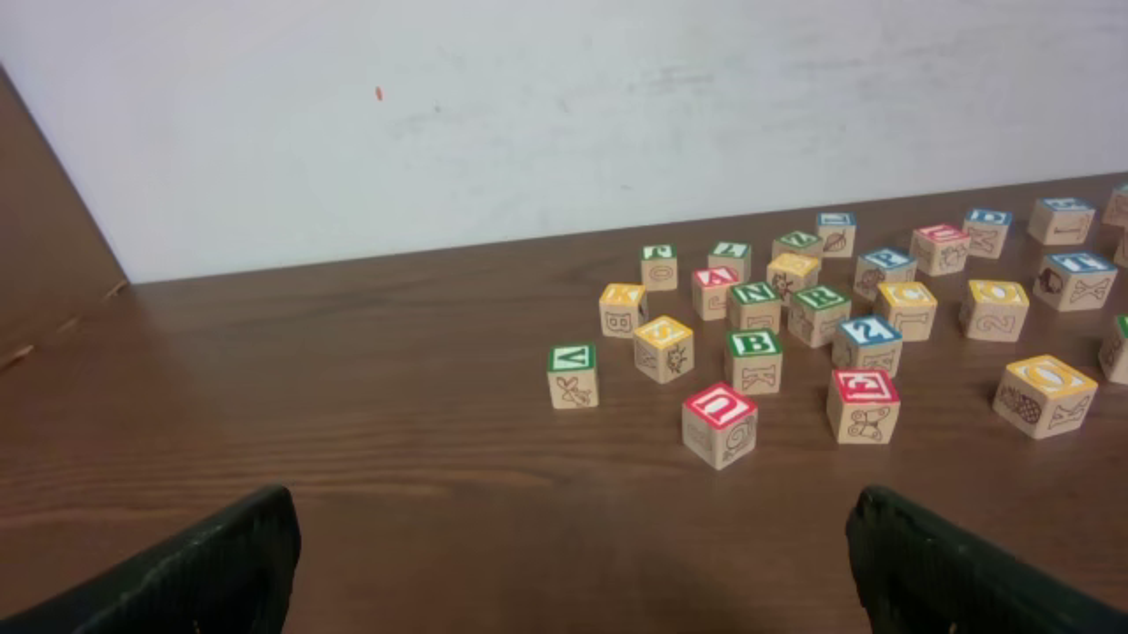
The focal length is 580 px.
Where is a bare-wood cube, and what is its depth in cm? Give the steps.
Location: (864, 398)
Endpoints: (863, 370), (863, 442)
Span in pixels = 442 - 370 = 72 px
Actual span ≈ 4.0 cm
Depth = focal length * actual span / span in pixels = 580 * 4.0 / 72 = 32.2 cm
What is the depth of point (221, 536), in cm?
7.6
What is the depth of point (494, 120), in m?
0.564
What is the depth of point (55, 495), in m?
0.363
